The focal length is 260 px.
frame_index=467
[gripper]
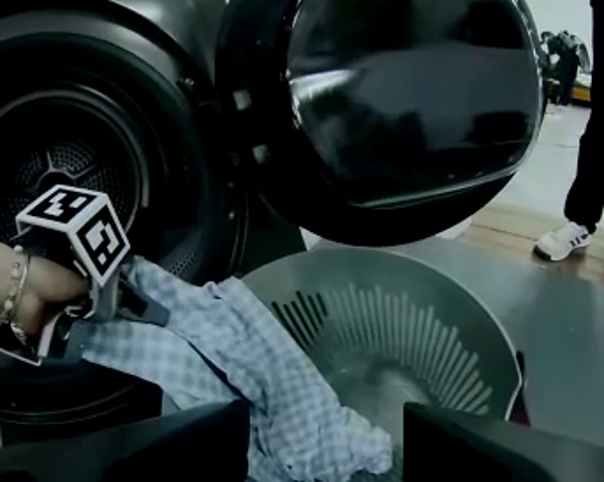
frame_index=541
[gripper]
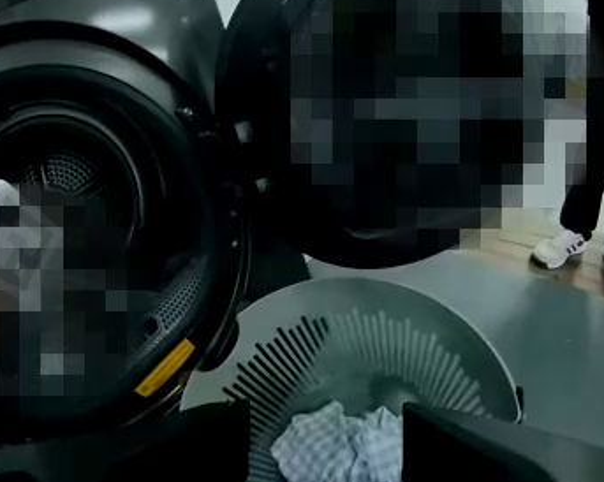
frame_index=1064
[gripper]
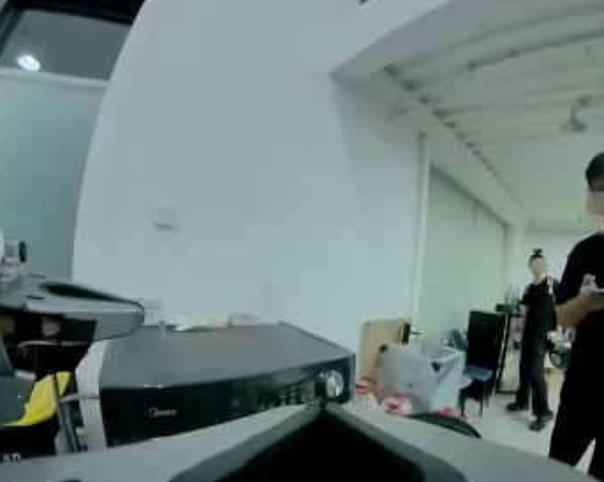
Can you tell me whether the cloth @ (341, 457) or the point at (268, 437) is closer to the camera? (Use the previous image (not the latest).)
cloth @ (341, 457)
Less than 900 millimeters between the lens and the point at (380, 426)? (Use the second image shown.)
yes
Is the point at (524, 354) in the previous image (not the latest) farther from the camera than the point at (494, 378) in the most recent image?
no
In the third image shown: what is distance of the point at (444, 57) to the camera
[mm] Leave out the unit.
1592
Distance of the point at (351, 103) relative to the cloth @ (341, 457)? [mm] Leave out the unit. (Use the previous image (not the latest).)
461
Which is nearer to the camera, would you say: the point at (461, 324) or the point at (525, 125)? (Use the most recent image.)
point at (525, 125)
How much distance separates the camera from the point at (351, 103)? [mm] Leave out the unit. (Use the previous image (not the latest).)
253
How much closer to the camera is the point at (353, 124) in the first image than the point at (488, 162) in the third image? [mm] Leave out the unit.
2610
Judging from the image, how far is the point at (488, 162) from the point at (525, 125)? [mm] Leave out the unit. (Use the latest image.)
949
